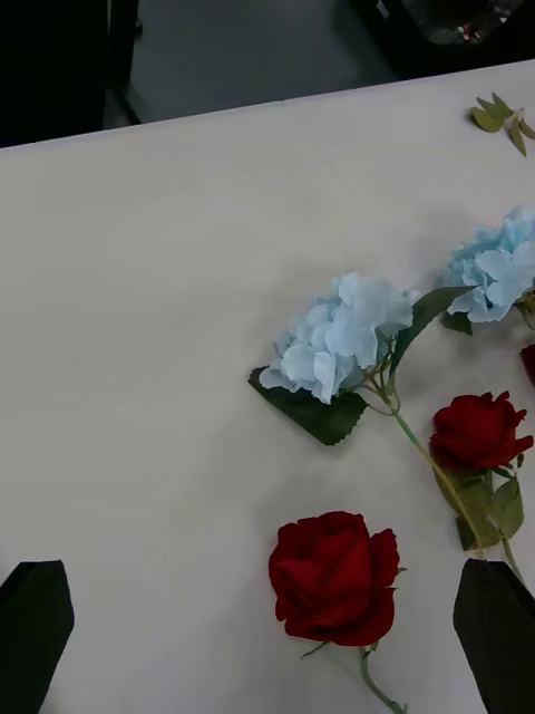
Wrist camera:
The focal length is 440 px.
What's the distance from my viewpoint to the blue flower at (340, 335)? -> 304 mm
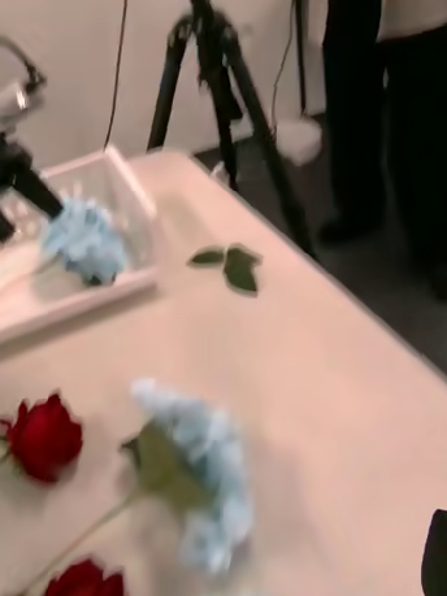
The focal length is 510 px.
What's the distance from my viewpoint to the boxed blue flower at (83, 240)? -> 717 mm
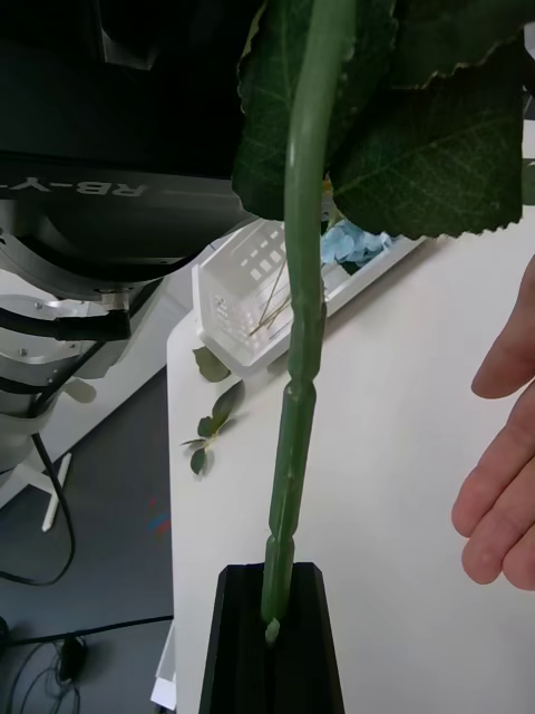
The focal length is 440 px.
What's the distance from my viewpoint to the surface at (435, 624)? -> 321 mm
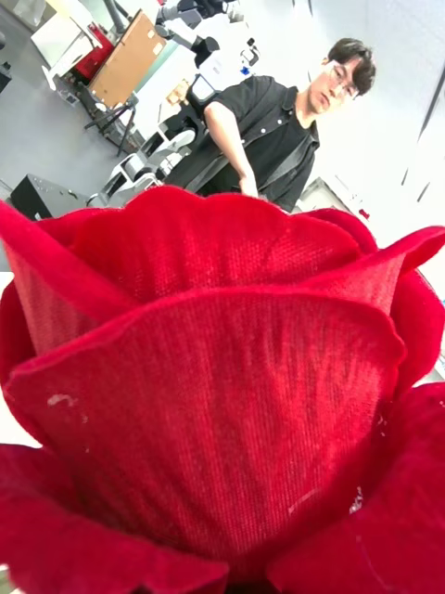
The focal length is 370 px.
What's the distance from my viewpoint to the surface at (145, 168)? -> 2123 mm
